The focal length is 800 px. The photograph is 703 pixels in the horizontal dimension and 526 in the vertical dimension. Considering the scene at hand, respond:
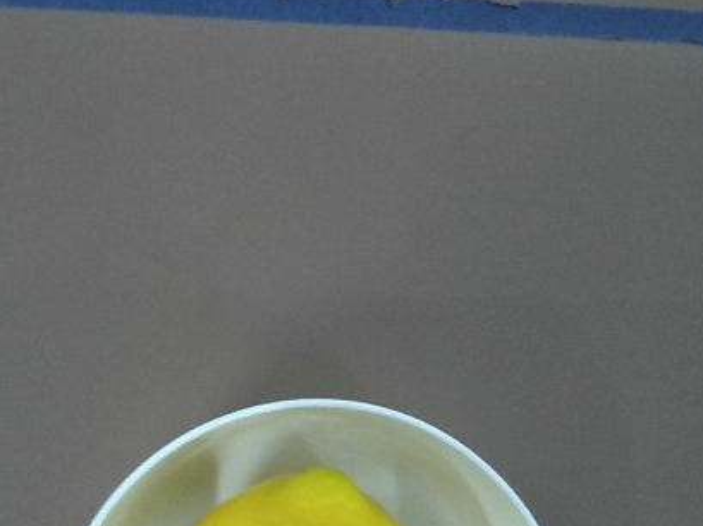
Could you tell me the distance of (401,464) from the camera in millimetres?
218

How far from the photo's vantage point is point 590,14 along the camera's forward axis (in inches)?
9.72

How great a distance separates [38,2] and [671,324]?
8.15 inches

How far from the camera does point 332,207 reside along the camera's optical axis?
0.767ft

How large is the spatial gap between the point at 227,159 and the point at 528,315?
10.0cm

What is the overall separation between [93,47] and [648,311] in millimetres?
180

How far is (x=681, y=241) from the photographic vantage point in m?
0.248

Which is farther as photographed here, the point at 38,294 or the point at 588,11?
the point at 588,11

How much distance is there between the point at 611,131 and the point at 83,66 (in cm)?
15.6

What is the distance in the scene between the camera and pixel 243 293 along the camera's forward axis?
229 mm

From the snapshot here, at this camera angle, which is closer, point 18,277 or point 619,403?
point 18,277

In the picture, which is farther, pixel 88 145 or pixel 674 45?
pixel 674 45

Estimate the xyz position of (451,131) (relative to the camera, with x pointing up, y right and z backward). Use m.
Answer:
(0.039, 0.029, -0.240)

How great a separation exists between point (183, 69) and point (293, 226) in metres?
0.055

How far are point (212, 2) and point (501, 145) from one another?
94 millimetres

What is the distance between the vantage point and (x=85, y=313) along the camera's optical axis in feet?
0.728

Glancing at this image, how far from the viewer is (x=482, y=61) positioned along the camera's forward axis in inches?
9.52

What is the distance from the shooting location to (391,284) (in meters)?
0.235

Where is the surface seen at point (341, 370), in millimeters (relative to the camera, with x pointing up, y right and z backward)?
(-31, -3, -233)

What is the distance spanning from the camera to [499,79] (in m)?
0.242

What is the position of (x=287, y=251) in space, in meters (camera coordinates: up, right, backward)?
(0.003, -0.019, -0.231)
